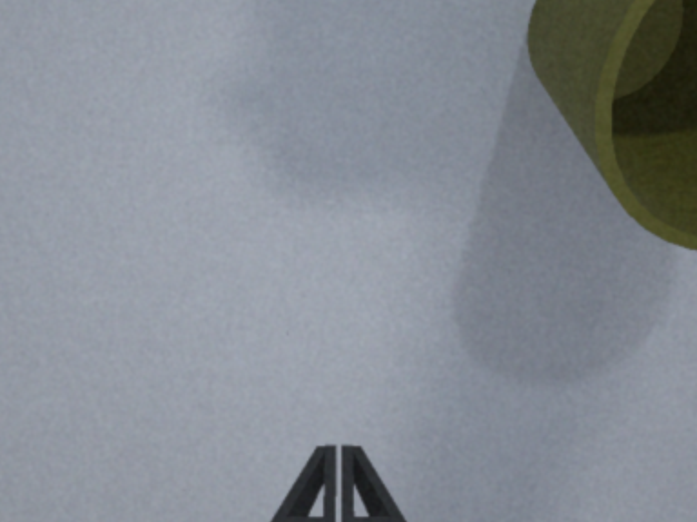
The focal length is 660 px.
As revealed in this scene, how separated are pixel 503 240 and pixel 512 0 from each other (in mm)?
77

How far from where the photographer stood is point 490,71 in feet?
0.679

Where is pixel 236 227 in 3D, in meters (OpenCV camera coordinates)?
(-0.038, -0.011, 0.227)

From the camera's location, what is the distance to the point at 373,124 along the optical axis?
0.213m

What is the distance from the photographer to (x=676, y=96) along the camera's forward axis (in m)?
0.192

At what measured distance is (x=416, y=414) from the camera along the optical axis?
26.5cm

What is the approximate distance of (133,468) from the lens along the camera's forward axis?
0.273 metres

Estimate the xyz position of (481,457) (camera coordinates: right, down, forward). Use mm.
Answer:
(56, 83, 276)

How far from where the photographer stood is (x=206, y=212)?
8.83 inches

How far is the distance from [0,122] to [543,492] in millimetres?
254

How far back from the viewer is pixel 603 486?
0.286 meters

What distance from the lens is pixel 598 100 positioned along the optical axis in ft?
0.410

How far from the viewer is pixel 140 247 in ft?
0.752

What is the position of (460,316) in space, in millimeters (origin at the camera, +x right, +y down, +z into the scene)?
(41, 21, 245)
